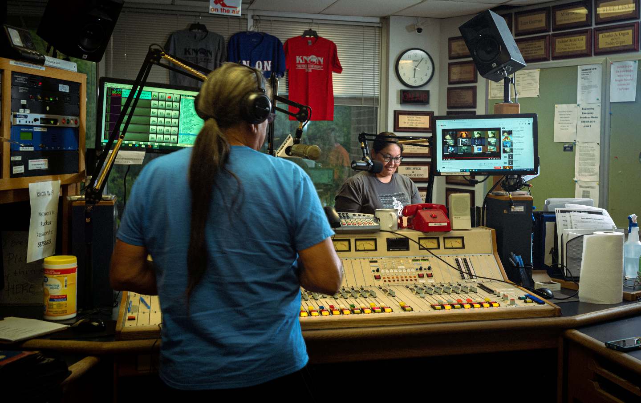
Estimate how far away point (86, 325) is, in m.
1.655
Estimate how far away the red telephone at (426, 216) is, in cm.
222.9
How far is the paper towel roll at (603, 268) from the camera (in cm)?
204.7
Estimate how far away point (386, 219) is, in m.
2.191
